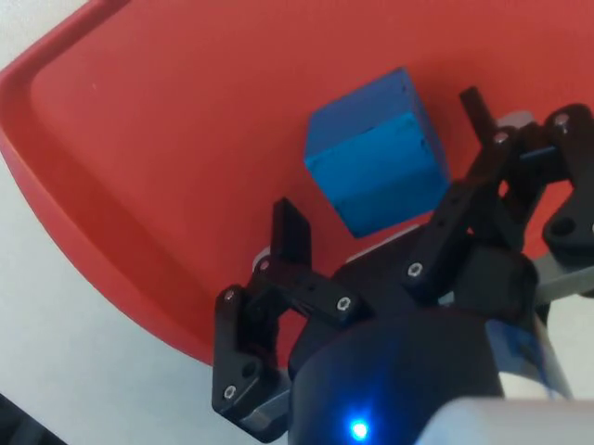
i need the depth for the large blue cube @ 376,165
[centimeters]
22.5 centimeters
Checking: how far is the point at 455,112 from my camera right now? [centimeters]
27.1 centimeters
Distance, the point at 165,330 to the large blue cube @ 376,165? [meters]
0.181 meters
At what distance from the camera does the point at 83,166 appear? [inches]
11.9 inches
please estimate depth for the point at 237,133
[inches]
11.3 inches
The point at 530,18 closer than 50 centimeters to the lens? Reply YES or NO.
YES
